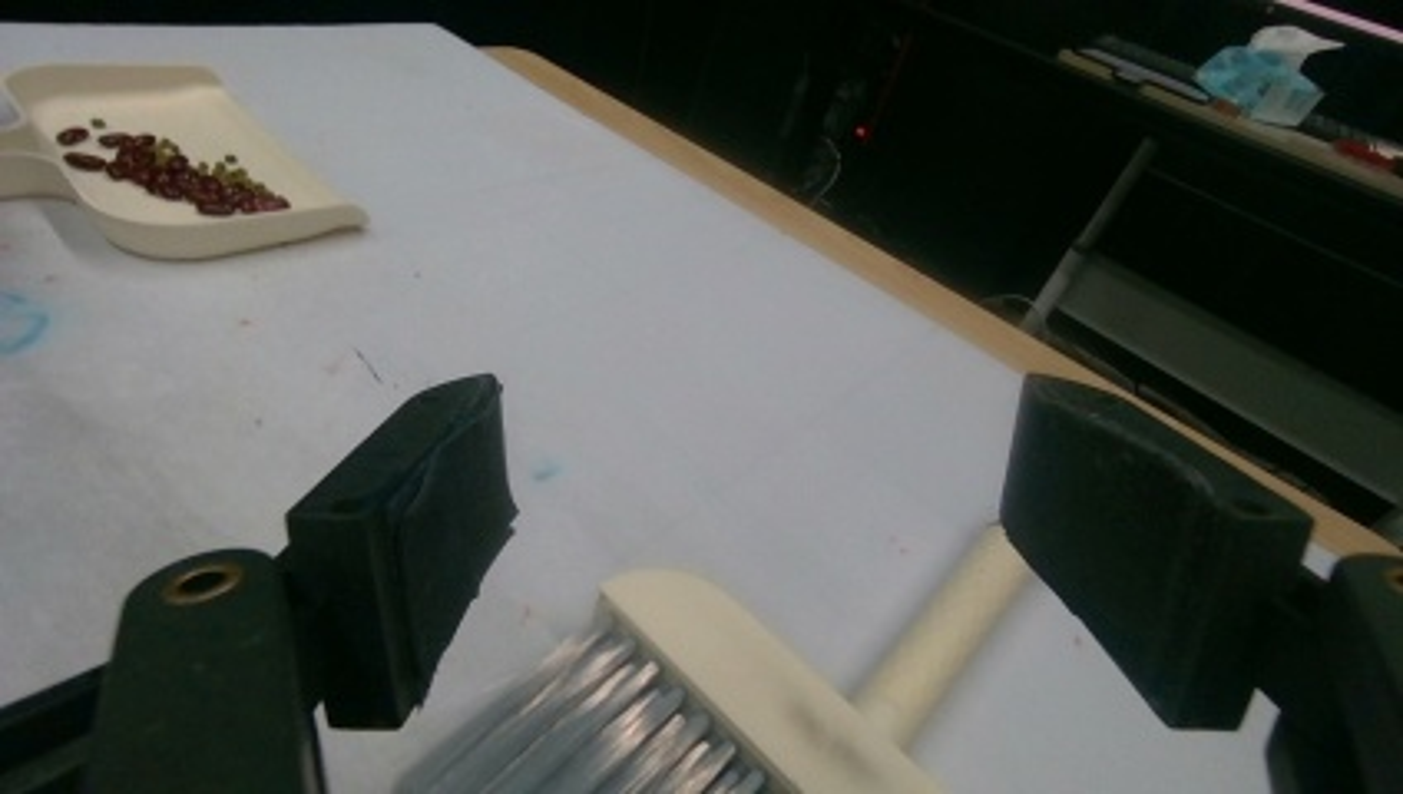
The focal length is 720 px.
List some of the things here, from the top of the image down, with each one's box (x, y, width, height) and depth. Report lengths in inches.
- blue plastic tissue pack: [1195, 46, 129, 80]; 39.9 in
- cream dustpan: [0, 63, 367, 198]; 14.9 in

